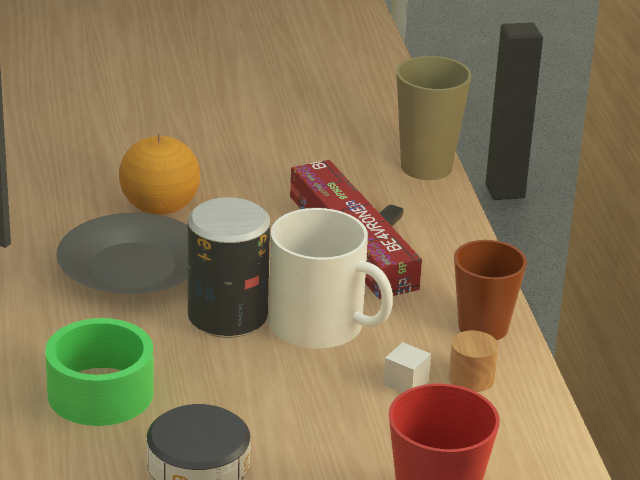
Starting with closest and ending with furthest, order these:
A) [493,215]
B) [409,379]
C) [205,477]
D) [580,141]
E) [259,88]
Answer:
[205,477]
[409,379]
[259,88]
[493,215]
[580,141]

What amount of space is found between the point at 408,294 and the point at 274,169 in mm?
265

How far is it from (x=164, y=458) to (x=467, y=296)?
343mm

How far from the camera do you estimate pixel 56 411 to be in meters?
1.606

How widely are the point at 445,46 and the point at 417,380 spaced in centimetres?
240.3

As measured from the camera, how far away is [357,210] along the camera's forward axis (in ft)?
6.038

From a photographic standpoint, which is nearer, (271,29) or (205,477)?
(205,477)

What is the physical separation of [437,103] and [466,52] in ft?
6.815

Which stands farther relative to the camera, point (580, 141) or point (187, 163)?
point (580, 141)

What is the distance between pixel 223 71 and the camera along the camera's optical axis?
2162mm

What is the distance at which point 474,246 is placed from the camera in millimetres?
1726

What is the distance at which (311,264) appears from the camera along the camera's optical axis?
65.17 inches

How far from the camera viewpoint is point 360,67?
2.184 m

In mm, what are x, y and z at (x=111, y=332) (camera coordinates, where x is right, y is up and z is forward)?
(-183, -81, 1645)

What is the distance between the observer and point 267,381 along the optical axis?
165.8 centimetres

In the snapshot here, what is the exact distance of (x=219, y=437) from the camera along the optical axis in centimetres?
153.1

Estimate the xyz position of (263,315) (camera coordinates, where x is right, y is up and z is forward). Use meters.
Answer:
(-0.052, -0.069, 1.719)
